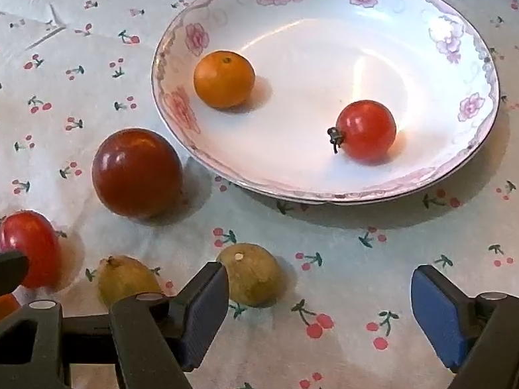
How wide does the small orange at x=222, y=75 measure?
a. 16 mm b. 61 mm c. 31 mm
c.
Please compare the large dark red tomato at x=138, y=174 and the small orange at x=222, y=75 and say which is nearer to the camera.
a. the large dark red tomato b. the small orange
a.
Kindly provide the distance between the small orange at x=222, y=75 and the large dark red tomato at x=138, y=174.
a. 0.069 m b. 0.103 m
a.
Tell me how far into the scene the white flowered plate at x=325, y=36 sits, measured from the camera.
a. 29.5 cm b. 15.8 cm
a.
